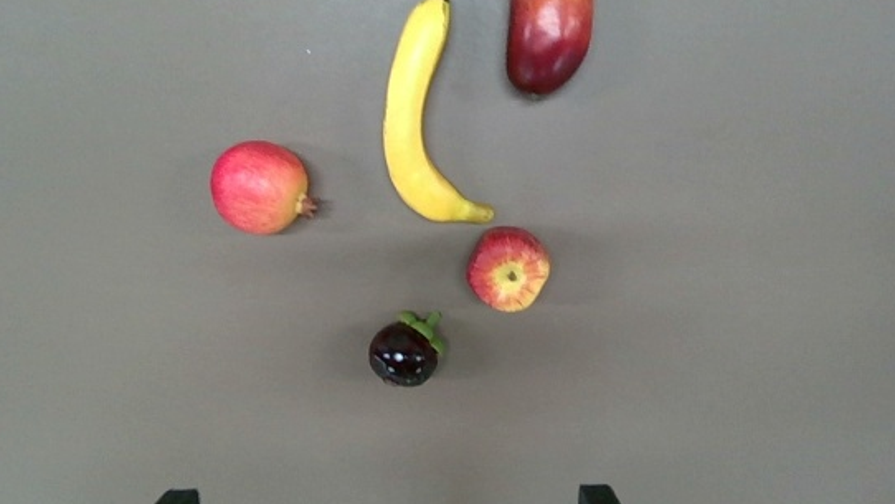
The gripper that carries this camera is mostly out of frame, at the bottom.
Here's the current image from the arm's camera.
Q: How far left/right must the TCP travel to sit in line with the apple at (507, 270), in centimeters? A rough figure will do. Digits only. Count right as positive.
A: +7
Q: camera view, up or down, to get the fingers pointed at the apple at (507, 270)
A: up
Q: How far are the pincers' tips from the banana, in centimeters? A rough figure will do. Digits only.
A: 39
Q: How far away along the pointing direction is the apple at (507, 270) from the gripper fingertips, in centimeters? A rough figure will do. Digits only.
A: 36
